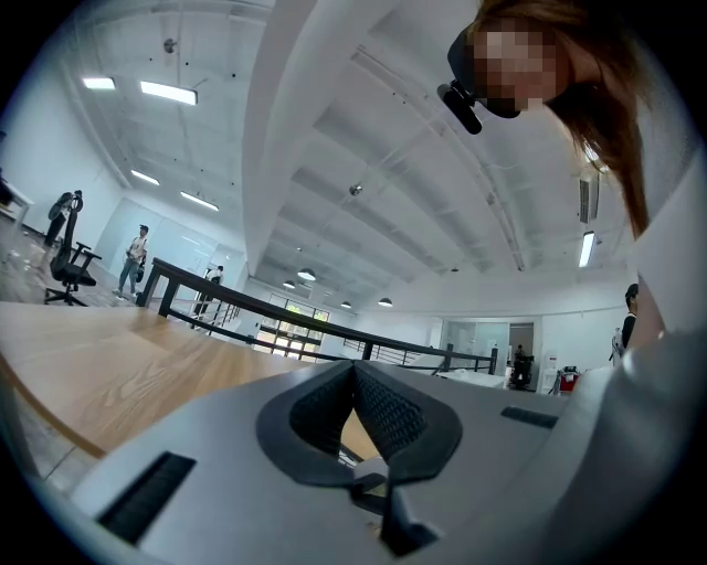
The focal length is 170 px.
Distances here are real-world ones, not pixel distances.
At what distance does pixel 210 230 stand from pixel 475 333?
967.5 centimetres

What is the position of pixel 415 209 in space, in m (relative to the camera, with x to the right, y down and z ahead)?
(1.340, -1.525, 3.294)

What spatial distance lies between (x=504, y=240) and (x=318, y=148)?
4.16 meters

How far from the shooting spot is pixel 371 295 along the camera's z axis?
712.9 centimetres

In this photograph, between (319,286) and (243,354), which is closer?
(243,354)

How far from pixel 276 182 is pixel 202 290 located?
2.23m

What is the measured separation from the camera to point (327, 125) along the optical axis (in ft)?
6.54

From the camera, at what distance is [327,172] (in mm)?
2919

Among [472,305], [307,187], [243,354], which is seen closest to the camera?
[243,354]

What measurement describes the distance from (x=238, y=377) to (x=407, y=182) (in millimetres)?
3422

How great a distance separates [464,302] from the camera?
15.605 ft

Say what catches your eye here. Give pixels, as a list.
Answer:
- table (101,364)

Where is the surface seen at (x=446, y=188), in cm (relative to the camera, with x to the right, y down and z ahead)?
(169.9, -167.7, 258.1)

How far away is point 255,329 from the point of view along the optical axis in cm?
587.8

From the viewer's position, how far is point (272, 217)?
364.2cm

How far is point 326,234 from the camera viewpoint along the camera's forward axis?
469.1 cm

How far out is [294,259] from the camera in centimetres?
623.4

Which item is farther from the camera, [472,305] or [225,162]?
[472,305]
